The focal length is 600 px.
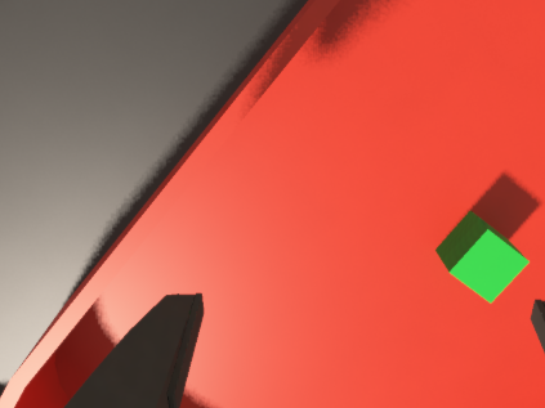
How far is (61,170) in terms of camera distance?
20.1cm

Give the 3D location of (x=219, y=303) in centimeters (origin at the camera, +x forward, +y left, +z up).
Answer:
(21.3, 1.8, -3.4)

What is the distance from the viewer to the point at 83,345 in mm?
218

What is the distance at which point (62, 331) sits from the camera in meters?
0.174

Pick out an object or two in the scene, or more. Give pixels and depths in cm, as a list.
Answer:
- tray (375, 155): 19.5 cm
- block (481, 256): 18.6 cm

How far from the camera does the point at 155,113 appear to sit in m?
0.195

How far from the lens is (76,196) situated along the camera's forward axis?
0.669 ft

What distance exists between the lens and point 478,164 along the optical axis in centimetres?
19.6

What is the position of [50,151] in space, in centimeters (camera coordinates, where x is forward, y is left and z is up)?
(19.9, 7.1, 1.7)

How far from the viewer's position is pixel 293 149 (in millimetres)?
195

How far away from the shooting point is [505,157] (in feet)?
0.639
